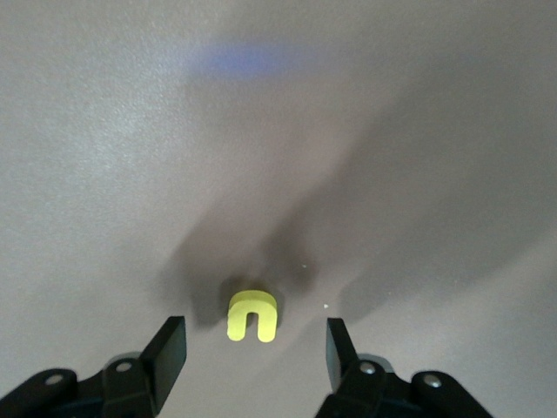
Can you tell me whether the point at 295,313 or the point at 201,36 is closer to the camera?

the point at 201,36

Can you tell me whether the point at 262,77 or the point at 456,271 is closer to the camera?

the point at 262,77

